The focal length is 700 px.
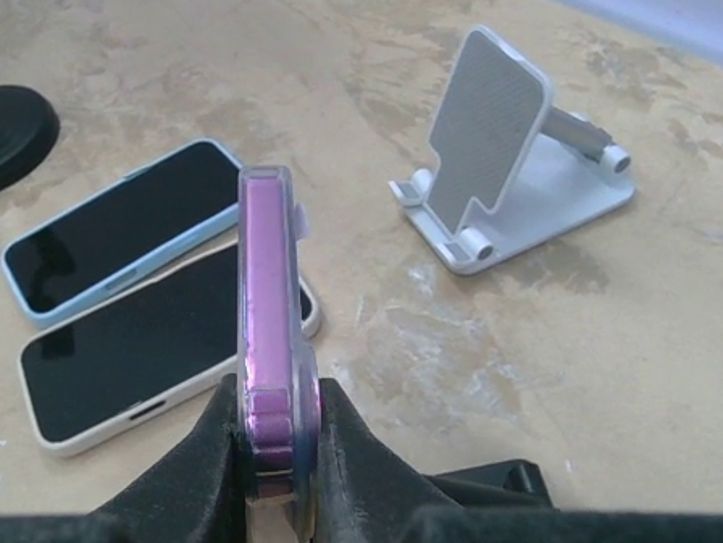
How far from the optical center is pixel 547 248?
14.77 inches

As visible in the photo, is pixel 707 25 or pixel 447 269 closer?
pixel 447 269

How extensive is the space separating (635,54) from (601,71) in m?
0.029

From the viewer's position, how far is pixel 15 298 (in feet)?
1.276

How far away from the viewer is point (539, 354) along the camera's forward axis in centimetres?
33.4

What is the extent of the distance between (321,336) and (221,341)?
5.0cm

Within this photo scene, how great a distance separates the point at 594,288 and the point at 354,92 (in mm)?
213

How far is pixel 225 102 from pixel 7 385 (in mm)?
243

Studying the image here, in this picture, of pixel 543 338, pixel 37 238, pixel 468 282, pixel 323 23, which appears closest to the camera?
pixel 543 338

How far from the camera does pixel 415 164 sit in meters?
0.426

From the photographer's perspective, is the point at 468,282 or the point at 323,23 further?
the point at 323,23

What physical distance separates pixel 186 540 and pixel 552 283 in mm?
317

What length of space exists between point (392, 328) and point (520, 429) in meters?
0.079

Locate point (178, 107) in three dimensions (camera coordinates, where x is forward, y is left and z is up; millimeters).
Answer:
(491, 130, 115)

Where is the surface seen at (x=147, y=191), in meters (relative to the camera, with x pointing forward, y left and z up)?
(0.417, 0.130, 0.048)

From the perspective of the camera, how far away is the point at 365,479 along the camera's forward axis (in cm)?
8.8

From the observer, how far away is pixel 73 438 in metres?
0.313

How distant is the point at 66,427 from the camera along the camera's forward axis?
317 millimetres

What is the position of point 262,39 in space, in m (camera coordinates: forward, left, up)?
(0.535, 0.076, 0.174)

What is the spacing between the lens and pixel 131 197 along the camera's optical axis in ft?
1.363

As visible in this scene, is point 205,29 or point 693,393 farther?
point 205,29

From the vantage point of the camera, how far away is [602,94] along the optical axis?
44.9 centimetres

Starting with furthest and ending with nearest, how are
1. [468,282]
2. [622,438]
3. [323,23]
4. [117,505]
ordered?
1. [323,23]
2. [468,282]
3. [622,438]
4. [117,505]
